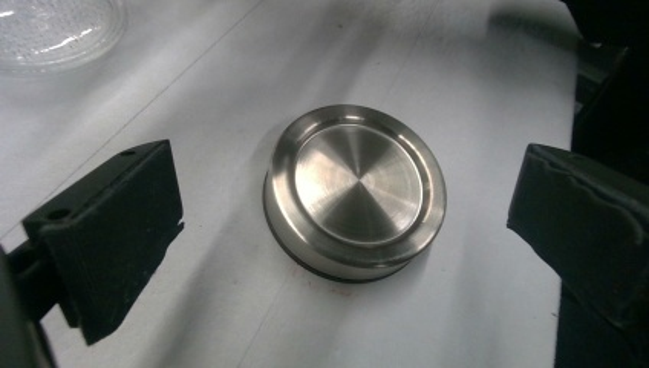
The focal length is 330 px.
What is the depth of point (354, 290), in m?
0.129
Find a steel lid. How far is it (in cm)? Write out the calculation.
Pixel: (354, 190)
Endpoints: (269, 170), (442, 219)
Apparent span = √((442 − 269)² + (219 − 170)²) = 180 px
Physical span ≈ 7.0 cm
Depth = focal length × physical span ÷ apparent span = 330 × 7.0 ÷ 180 = 12.8 cm
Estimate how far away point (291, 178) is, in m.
0.124
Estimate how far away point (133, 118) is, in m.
0.145
